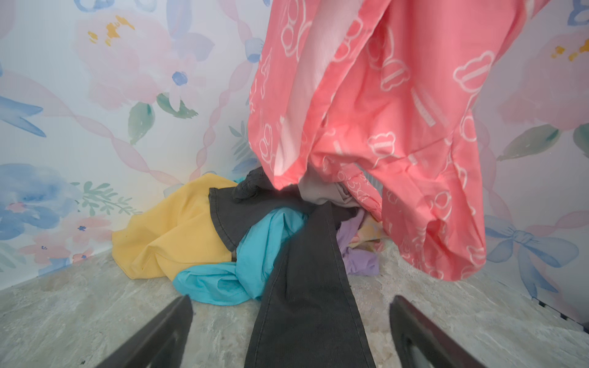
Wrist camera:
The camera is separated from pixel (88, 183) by 0.434m.
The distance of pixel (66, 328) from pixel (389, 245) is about 0.656m.
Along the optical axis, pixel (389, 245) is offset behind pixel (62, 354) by 0.200m.
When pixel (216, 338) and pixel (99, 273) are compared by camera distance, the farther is pixel (99, 273).
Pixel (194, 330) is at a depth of 0.350m.
